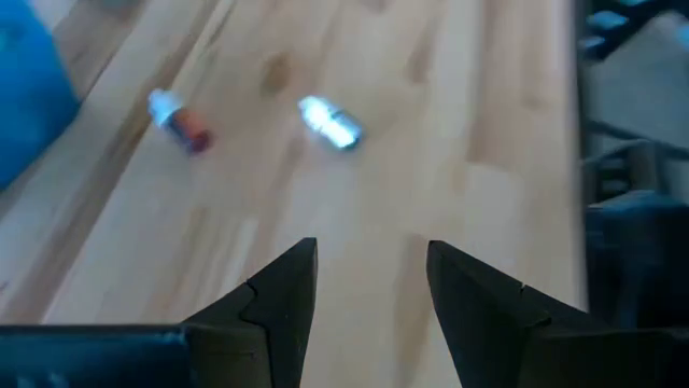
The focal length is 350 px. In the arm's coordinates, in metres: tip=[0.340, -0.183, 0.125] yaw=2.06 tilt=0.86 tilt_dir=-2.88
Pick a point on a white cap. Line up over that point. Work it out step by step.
White cap: at (164, 106)
Going straight down, the gripper lands at: (314, 314)
Offset right in the picture ≈ -0.108 m
Offset up in the picture ≈ 0.121 m
Picture right, in the arm's axes = (cos(yaw), sin(yaw)) = (cos(2.06), sin(2.06)) = (-0.470, 0.883)
Picture up, in the arm's axes = (-sin(yaw), cos(yaw)) = (-0.883, -0.470)
Move = offset right × picture right + offset up × picture up = -0.108 × (-0.470, 0.883) + 0.121 × (-0.883, -0.470) = (-0.056, -0.152) m
Goal = tip + move = (0.340, -0.183) + (-0.056, -0.152) = (0.284, -0.335) m
Distance to move = √((-0.056)² + (-0.152)²) = 0.162 m
Lined up before moving (within 0.02 m)? 0.162 ≥ 0.02, so no
